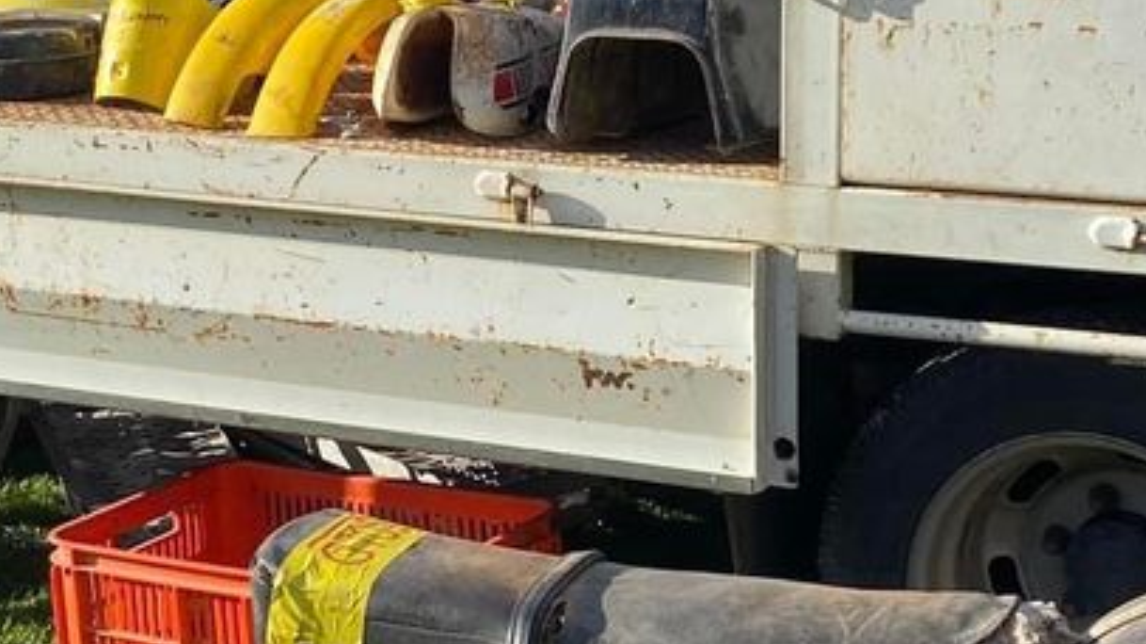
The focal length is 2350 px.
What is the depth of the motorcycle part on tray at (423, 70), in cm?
376.6
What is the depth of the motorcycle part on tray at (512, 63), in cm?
368.6
